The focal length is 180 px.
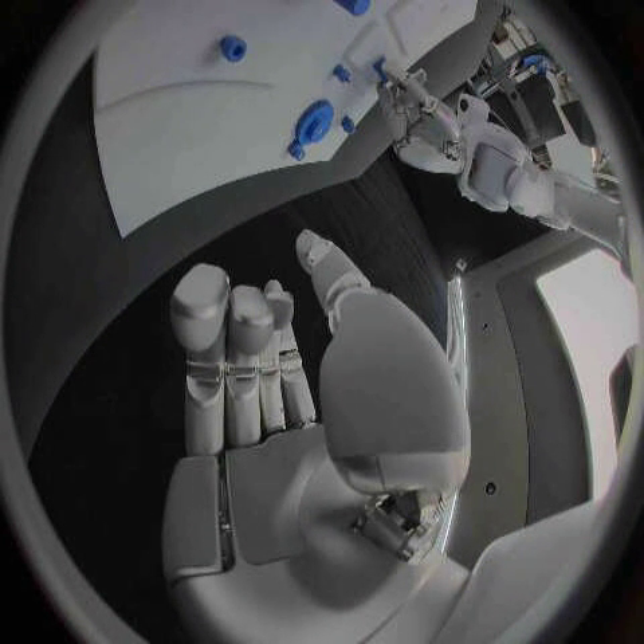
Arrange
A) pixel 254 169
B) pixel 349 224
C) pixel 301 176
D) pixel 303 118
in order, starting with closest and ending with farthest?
1. pixel 303 118
2. pixel 254 169
3. pixel 301 176
4. pixel 349 224

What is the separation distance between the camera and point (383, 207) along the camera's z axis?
4.860ft

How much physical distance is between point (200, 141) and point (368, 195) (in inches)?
61.57

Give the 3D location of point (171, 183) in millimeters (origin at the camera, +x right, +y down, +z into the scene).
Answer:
(-136, -103, 116)

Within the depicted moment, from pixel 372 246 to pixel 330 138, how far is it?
3.676 ft

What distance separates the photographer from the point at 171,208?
14.6 centimetres

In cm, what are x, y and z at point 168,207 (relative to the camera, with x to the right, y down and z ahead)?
(-15.4, -9.4, 13.4)

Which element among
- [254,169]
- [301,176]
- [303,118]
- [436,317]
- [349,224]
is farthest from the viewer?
[436,317]

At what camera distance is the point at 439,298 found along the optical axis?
1.943m

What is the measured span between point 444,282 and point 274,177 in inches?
105.34

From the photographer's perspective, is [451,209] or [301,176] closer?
[301,176]

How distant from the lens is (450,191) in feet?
5.371

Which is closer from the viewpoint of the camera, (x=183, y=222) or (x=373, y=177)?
(x=183, y=222)

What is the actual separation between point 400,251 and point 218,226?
1.632 meters

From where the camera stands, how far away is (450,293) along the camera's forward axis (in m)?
2.007

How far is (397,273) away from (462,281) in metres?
1.424

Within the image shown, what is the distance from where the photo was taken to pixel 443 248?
80.83 inches

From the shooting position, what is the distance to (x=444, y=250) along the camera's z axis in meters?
2.051

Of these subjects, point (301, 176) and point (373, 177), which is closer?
point (301, 176)

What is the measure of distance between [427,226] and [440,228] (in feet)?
0.615

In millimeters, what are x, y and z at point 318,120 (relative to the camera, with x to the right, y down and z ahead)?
(2, -210, 179)

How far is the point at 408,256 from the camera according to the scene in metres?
1.607

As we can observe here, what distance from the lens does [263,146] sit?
0.580 ft
